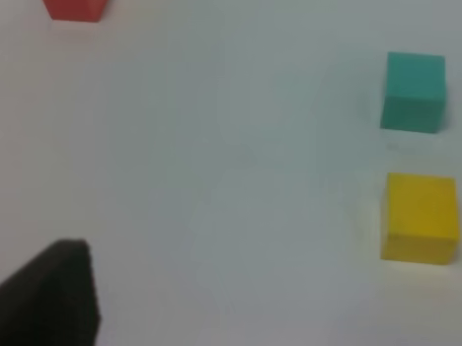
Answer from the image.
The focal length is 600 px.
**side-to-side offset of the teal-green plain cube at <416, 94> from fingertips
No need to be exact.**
That's 0.10 m right.

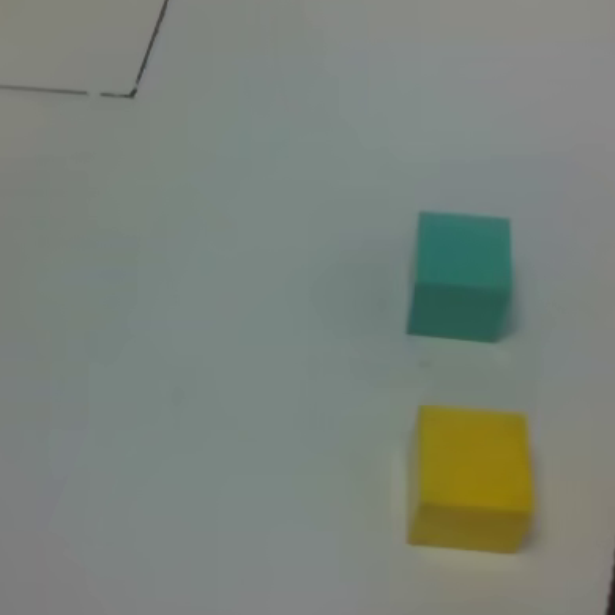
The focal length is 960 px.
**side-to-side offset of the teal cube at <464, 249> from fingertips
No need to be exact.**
That's 0.10 m right.

